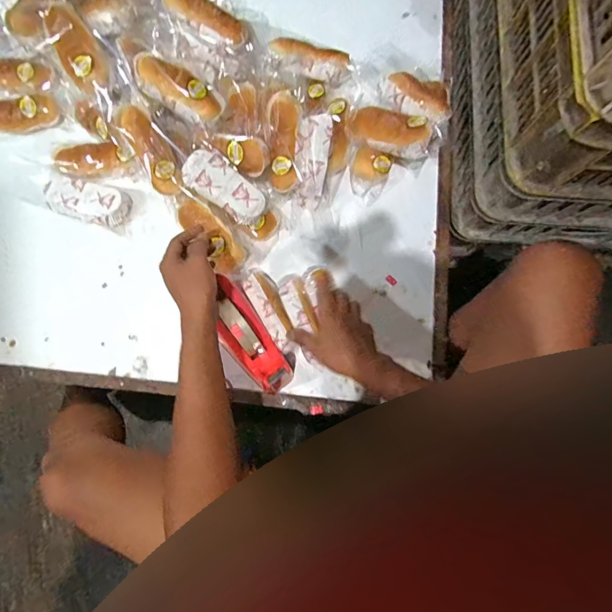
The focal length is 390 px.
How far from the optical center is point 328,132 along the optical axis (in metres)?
0.625

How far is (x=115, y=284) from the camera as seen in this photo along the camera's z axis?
0.649 m

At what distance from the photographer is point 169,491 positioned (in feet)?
1.276

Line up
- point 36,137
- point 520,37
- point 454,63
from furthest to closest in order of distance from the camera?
point 454,63 > point 36,137 > point 520,37

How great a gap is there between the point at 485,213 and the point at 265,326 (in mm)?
407

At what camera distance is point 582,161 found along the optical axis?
510 millimetres

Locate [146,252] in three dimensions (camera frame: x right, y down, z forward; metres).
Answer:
(-0.283, -0.094, 0.665)

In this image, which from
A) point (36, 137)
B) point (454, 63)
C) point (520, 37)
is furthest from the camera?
point (454, 63)

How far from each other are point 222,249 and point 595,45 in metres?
0.510

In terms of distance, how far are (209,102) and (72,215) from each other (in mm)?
301

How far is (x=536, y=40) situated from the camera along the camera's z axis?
1.843 ft

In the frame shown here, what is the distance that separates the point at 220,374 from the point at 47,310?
39.7cm

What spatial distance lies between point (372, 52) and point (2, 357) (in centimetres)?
87.3

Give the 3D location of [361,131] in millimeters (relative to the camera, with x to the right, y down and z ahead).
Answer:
(92, -300, 687)

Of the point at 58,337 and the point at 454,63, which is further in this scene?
the point at 454,63

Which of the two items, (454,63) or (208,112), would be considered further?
(454,63)

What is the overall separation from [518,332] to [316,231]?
34.5 centimetres

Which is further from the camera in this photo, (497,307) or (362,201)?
(362,201)

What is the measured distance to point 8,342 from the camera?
0.609 metres

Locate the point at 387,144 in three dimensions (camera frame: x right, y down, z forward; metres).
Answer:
(0.132, -0.266, 0.664)

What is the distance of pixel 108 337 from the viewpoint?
0.634 metres

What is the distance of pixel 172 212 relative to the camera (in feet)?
2.176

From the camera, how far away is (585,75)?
0.450 m
